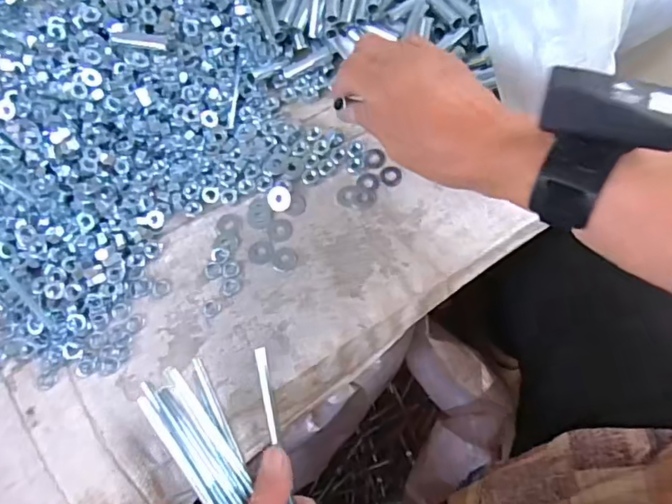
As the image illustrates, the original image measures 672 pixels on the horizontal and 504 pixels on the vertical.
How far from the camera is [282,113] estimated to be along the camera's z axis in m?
0.461

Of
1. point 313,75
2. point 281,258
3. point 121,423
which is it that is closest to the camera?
point 121,423

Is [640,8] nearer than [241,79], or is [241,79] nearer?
[640,8]

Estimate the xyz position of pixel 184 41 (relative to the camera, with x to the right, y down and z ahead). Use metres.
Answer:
(-0.122, -0.170, 0.447)

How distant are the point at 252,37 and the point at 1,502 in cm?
38.4

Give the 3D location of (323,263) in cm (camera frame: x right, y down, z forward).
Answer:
(-0.9, 0.9, 42.0)

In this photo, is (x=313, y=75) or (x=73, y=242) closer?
(x=73, y=242)

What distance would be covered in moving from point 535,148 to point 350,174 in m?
0.157

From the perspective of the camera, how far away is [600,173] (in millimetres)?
307

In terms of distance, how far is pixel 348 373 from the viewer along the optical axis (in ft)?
1.353

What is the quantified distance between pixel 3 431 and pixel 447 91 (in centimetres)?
36.7

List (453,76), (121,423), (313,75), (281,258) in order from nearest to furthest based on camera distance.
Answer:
(453,76)
(121,423)
(281,258)
(313,75)

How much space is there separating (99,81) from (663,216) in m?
0.399

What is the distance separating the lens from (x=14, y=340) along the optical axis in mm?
404

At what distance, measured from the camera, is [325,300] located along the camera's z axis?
0.410 m

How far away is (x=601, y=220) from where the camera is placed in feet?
1.018

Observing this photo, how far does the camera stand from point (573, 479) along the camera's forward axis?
38.1 cm

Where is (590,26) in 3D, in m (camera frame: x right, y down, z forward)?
(0.173, -0.154, 0.378)

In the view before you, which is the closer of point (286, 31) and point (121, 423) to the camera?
point (121, 423)

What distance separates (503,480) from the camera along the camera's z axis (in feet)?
1.319

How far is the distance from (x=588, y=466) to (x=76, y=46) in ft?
1.622

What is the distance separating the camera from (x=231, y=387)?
15.57 inches

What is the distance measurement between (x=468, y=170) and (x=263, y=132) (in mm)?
183
